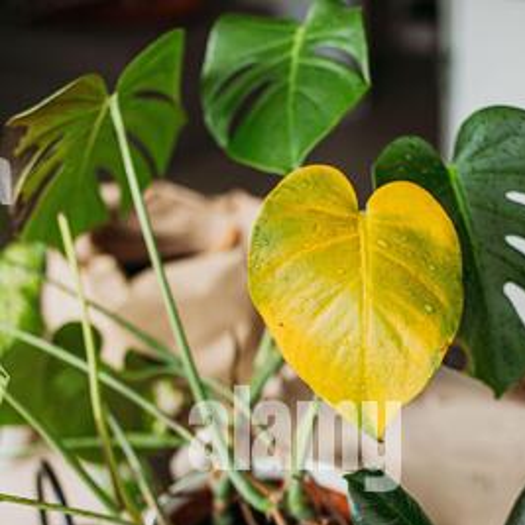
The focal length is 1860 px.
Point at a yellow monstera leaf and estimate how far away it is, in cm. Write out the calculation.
Position in the image: (356, 290)
Endpoints: (313, 166), (400, 406)
Size in the image = √((400 - 313)² + (406 - 166)²) = 255 px
Actual size ≈ 19.5 cm
Distance from the camera = focal length · actual size / size in the image = 1860 · 19.5 / 255 = 142.2 cm
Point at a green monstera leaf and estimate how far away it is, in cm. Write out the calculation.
Position in the image: (91, 140)
Endpoints: (20, 221), (183, 36)
Size in the image = √((183 - 20)² + (221 - 36)²) = 247 px
Actual size ≈ 24.1 cm
Distance from the camera = focal length · actual size / size in the image = 1860 · 24.1 / 247 = 181.5 cm
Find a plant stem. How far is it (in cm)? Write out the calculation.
Position in the image: (175, 321)
Endpoints: (113, 97), (262, 510)
Size in the image = √((262 - 113)² + (510 - 97)²) = 439 px
Actual size ≈ 40.3 cm
Distance from the camera = focal length · actual size / size in the image = 1860 · 40.3 / 439 = 170.7 cm
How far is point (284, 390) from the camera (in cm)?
217.8
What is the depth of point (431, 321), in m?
1.420
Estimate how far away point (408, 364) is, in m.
1.404
